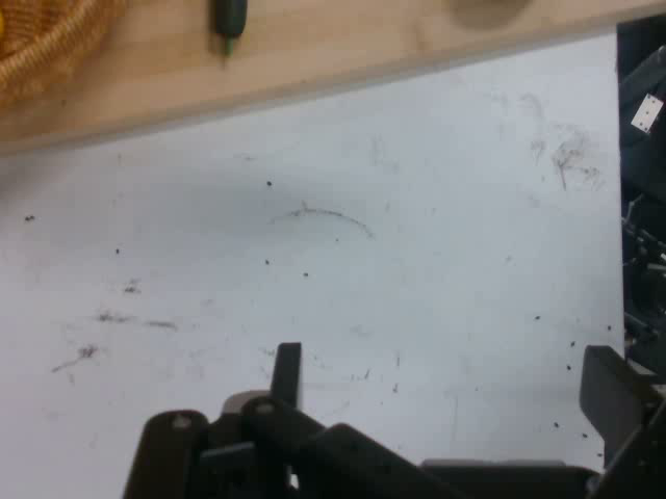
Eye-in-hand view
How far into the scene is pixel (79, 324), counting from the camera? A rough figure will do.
38 centimetres
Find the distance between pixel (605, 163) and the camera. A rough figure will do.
41 centimetres
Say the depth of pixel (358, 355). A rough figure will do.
39 centimetres
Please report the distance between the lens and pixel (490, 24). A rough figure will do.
42 centimetres
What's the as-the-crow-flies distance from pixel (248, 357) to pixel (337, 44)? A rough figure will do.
21 centimetres
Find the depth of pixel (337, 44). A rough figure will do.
41 centimetres
